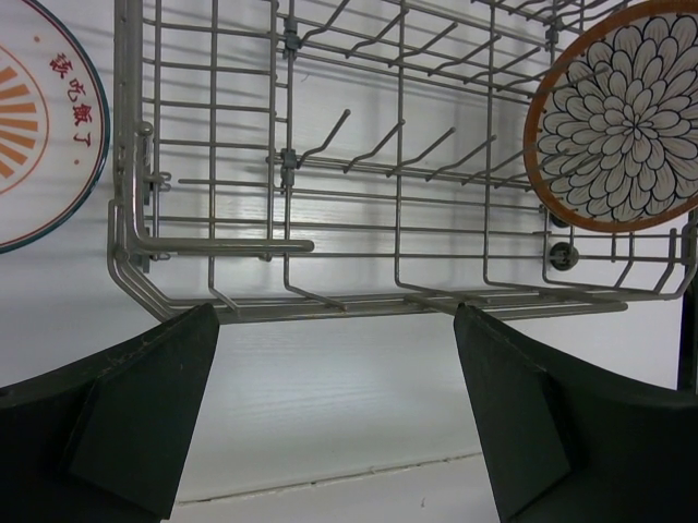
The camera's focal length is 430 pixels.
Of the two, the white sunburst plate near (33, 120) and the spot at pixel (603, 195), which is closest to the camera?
the white sunburst plate near (33, 120)
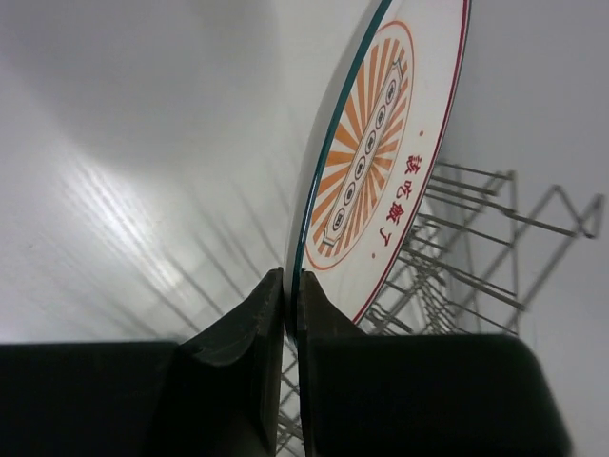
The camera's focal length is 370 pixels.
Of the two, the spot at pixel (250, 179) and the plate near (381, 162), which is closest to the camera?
the plate near (381, 162)
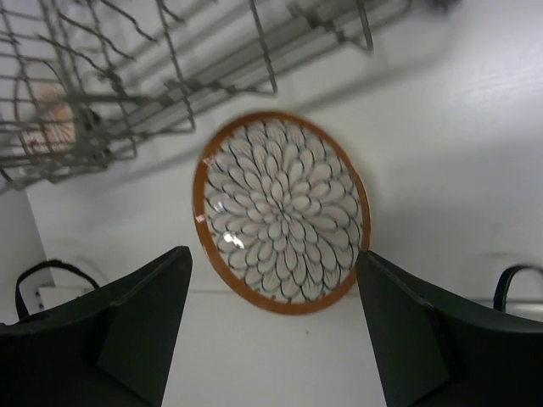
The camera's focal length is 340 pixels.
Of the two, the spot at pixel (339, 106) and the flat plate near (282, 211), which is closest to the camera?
the spot at pixel (339, 106)
